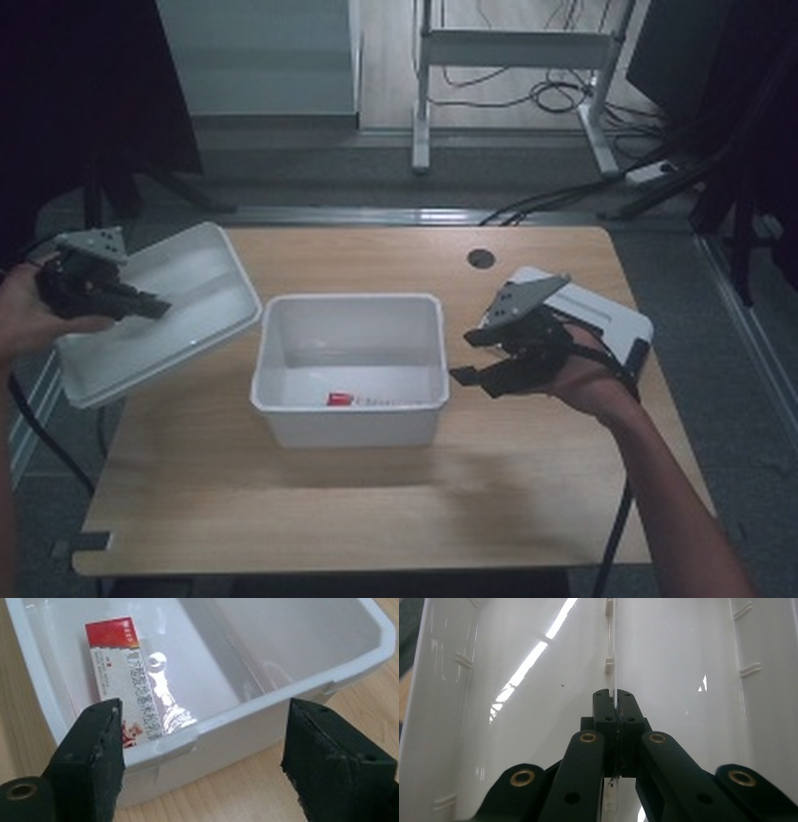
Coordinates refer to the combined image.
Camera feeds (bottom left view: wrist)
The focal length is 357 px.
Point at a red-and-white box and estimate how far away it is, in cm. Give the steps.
Position in the image: (126, 677)
Edges: (99, 688), (144, 675)
Span in the image = sqrt((144 - 99)^2 + (688 - 675)^2) = 47 px
True span ≈ 3.6 cm
Distance from the camera = focal length * true span / span in the image = 357 * 3.6 / 47 = 27.3 cm
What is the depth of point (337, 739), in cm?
7.8
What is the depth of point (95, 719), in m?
0.089
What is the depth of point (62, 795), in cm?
7.2
